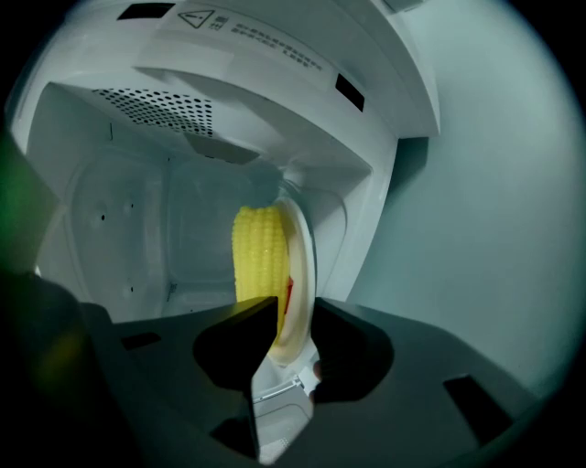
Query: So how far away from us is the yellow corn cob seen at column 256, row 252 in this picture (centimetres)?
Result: 10.2 cm
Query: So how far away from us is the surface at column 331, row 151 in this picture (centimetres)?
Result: 7.2 cm
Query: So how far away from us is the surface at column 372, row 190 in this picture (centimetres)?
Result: 8.0 cm
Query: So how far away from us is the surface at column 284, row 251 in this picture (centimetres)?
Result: 10.6 cm
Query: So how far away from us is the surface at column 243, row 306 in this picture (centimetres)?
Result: 7.3 cm
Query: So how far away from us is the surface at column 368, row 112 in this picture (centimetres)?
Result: 5.5 cm
